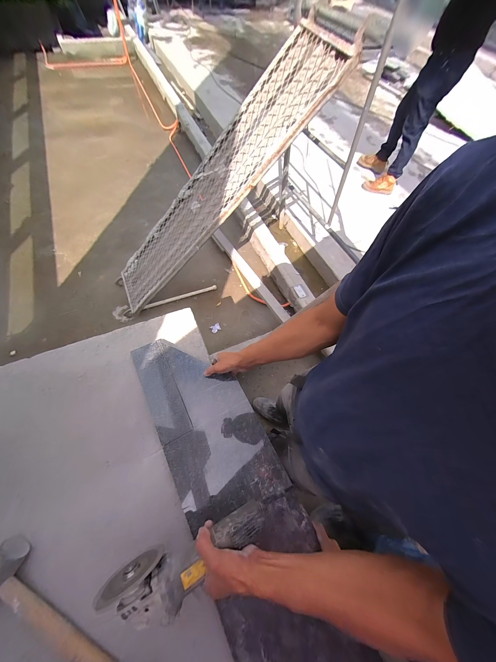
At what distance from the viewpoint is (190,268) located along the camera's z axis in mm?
1726

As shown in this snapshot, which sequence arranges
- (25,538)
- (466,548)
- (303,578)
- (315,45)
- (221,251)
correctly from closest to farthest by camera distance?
1. (466,548)
2. (303,578)
3. (25,538)
4. (315,45)
5. (221,251)

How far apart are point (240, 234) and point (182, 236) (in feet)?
3.355

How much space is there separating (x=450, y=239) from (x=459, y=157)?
6.5 centimetres

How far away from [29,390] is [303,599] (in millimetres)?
811

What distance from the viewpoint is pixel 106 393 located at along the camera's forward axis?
62.0 centimetres

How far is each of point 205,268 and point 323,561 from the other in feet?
5.816

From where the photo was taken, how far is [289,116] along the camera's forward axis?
0.988 meters

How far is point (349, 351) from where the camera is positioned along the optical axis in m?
0.276

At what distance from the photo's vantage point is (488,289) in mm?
134

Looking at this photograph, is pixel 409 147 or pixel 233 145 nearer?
pixel 233 145

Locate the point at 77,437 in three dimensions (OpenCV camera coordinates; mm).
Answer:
(-465, 289, 570)

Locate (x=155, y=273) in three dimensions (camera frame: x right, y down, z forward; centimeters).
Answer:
(-64.0, -39.6, 145.5)

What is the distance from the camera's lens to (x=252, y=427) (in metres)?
0.593

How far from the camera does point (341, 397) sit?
282mm

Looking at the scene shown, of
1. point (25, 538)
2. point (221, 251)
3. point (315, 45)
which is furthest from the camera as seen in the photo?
point (221, 251)

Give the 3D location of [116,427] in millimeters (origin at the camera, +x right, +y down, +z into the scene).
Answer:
(-370, 271, 587)

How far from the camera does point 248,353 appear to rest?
0.547 meters

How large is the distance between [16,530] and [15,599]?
0.116m

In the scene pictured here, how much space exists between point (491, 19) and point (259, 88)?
1.789 meters

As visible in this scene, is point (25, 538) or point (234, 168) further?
point (234, 168)

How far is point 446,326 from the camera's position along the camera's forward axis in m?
0.154
